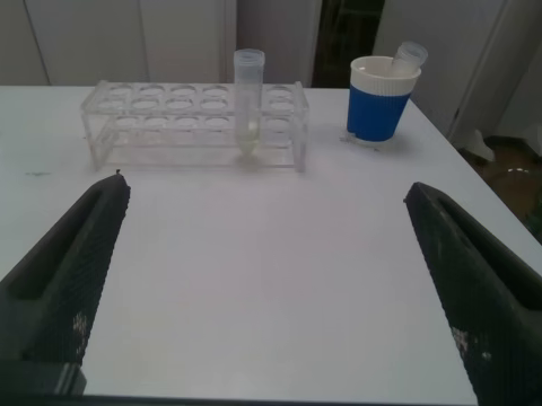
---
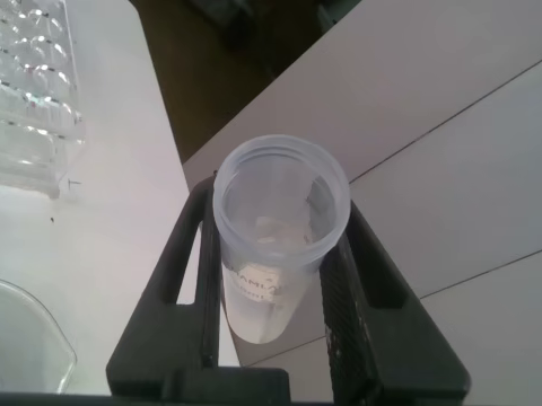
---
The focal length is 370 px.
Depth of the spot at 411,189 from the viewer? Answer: I'd say 1.074 m.
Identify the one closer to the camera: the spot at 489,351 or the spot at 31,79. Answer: The nearer one is the spot at 31,79.
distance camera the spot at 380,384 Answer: The camera is 0.065 m from the spot at 380,384.
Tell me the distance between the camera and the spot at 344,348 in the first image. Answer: Estimated at 0.257 m.
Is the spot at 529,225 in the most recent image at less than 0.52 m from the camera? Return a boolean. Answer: false
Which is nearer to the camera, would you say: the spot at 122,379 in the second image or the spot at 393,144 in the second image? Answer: Going with the spot at 122,379 in the second image.
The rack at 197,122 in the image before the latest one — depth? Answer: Depth: 0.387 m.
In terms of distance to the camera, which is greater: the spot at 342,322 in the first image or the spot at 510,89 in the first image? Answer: The more distant is the spot at 510,89 in the first image.
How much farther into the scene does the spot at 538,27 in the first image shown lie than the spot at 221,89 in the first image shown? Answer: 1.157 m, approximately.
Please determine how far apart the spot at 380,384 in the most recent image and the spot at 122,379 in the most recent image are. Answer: I get 0.045 m.
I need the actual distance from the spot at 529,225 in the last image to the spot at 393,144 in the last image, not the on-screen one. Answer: It comes to 0.396 m.
